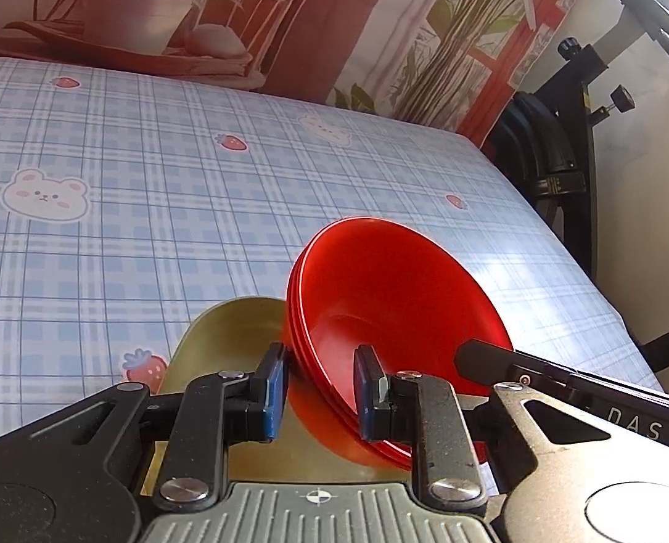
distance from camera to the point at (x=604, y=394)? Somewhere near 130 mm.
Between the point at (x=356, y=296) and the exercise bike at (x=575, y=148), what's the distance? About 857 mm, straight-line.
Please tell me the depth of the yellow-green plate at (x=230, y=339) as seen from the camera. The yellow-green plate at (x=230, y=339) sits about 243 mm away.
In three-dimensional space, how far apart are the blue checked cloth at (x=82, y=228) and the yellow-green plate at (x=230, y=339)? I get 136 mm.
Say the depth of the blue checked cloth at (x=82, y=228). The depth is 279 mm.
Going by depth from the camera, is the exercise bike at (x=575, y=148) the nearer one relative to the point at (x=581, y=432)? Nope.
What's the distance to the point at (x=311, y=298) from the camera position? Around 188 mm.
